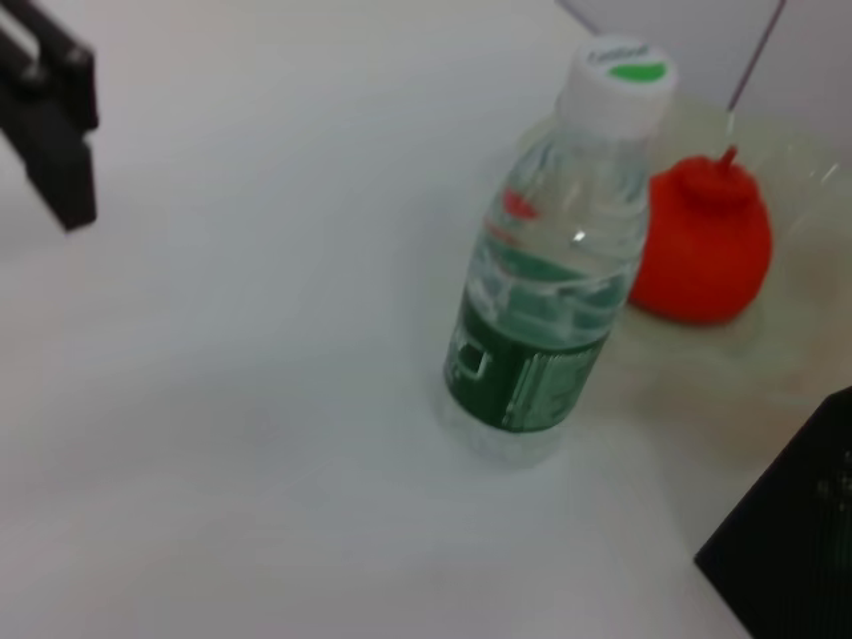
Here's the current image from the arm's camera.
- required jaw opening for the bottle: 6 cm.
